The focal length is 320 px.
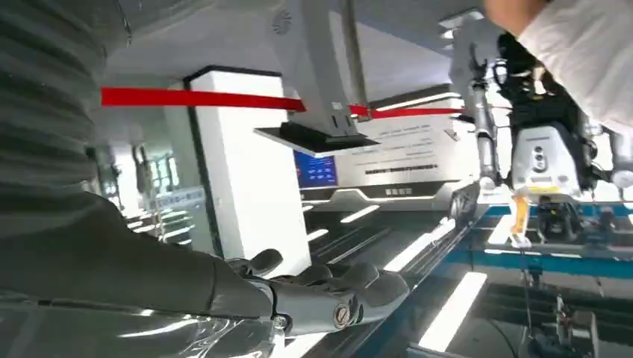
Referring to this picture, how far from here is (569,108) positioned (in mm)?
1596

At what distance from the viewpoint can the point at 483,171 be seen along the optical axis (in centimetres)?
193.8

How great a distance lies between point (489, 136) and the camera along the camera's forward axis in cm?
189.7

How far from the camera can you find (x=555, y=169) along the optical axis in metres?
1.597

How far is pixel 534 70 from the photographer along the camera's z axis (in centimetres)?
168.3

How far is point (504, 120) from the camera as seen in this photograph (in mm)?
1879

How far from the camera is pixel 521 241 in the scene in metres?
1.765

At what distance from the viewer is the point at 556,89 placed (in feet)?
5.270

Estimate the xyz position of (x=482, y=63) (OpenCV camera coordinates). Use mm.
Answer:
(979, -703, 1897)

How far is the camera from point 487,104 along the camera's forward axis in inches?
73.62
